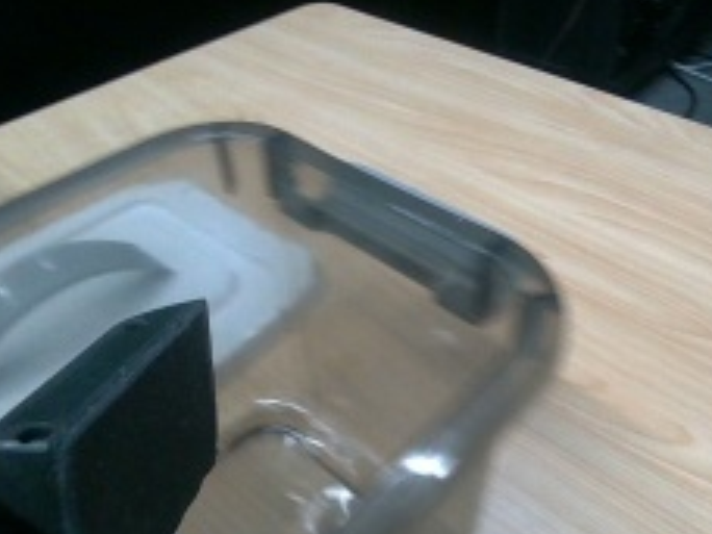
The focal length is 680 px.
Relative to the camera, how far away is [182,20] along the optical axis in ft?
3.46

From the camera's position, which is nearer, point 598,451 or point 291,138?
point 291,138

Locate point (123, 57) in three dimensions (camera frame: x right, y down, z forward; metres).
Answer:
(-0.323, -0.293, 1.007)

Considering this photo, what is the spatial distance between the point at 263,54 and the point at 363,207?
17.72 inches

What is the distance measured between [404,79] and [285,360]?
1.009ft

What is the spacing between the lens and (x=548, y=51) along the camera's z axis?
1579mm

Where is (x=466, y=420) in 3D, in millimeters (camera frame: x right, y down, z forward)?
(25, 34, 147)

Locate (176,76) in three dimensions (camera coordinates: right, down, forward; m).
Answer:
(-0.150, -0.161, 0.603)

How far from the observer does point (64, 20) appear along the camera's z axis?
3.049 ft

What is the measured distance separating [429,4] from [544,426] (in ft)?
4.33

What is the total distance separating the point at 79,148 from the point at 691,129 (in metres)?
0.44

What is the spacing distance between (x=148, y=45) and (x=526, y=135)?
728 millimetres

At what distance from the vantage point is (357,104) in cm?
52.9

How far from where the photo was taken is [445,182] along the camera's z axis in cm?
43.5

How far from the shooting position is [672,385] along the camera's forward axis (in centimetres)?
29.3

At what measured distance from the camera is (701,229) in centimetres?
37.4

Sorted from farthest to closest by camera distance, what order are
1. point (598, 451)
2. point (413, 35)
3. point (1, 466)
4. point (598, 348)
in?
1. point (413, 35)
2. point (598, 348)
3. point (598, 451)
4. point (1, 466)

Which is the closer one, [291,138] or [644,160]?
[291,138]

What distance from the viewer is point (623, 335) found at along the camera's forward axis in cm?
31.9

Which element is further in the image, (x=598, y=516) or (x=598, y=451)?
(x=598, y=451)

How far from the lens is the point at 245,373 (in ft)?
1.07

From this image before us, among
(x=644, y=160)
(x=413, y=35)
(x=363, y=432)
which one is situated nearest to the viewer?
(x=363, y=432)

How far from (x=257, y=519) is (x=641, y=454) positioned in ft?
0.52
